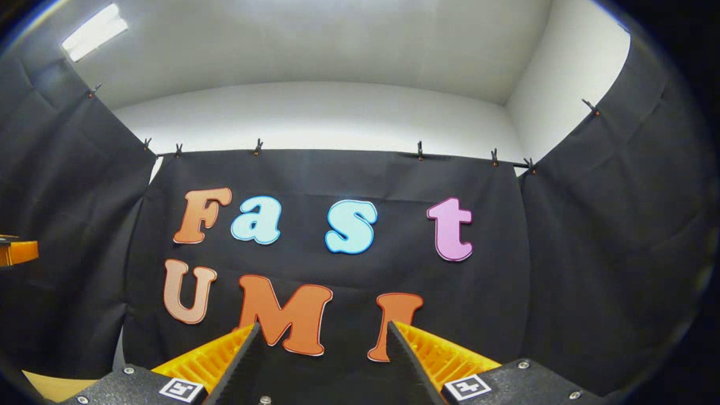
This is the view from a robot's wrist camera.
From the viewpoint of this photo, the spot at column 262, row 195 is 105.4 cm away.
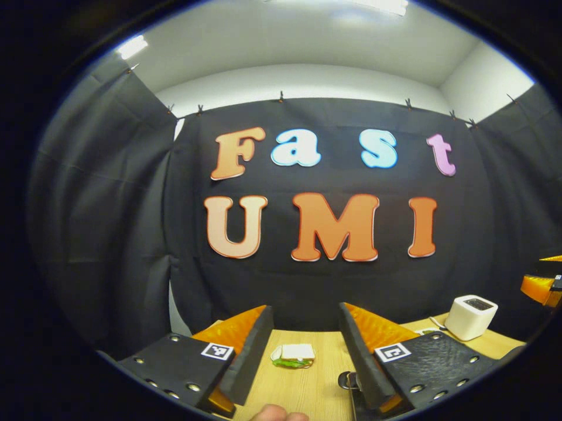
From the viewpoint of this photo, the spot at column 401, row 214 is 66.1 cm away.
